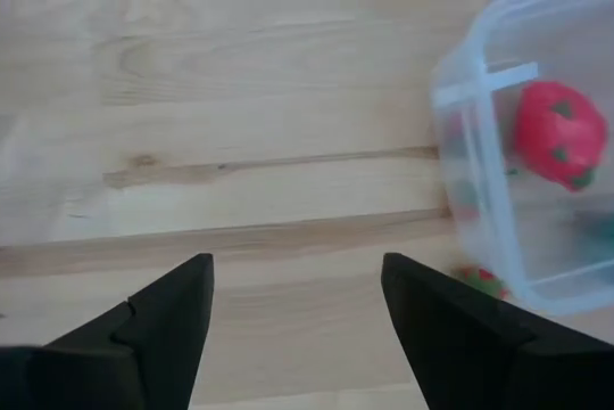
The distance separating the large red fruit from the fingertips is 22 centimetres.
